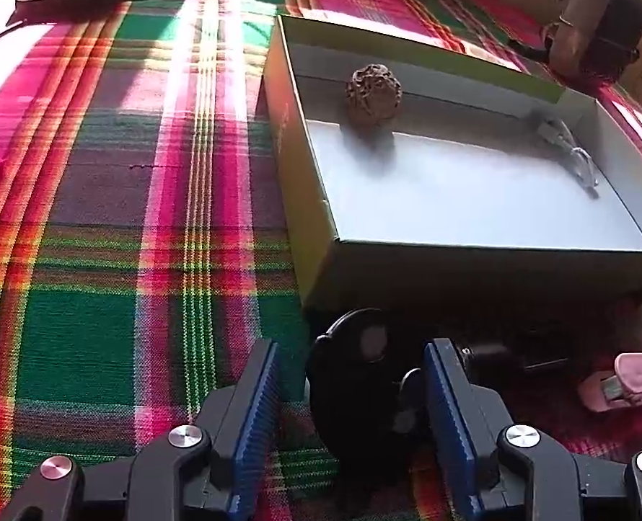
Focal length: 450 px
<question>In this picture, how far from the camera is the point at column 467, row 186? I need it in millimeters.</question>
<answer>209 mm</answer>
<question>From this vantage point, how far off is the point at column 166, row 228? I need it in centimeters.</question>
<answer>15.0 cm</answer>
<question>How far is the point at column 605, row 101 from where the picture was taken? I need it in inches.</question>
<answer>15.8 in</answer>
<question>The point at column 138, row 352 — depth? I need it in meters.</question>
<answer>0.121 m</answer>
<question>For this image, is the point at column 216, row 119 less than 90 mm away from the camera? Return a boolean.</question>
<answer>false</answer>
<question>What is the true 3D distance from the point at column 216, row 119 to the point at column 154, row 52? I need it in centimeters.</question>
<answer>6.8 cm</answer>
